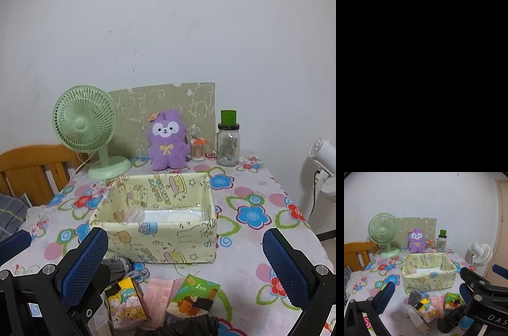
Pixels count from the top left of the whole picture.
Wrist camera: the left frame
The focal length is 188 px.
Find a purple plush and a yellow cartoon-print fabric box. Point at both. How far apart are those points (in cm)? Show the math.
Purple plush: pixel (166, 141), depth ≈ 61.4 cm
Yellow cartoon-print fabric box: pixel (156, 241), depth ≈ 26.6 cm
Difference across the image ≈ 21.3 cm
Depth difference = 61.4 - 26.6 = 34.8 cm
Total distance = sqrt(difference across the image^2 + depth difference^2) = sqrt(21.3^2 + 34.8^2) = 40.8 cm
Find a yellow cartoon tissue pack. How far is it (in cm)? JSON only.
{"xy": [126, 302], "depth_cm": 20.3}
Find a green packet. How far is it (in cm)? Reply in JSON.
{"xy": [196, 293], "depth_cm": 22.3}
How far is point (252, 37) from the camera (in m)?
0.537
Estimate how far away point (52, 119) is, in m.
0.460
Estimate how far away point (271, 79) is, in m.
0.614
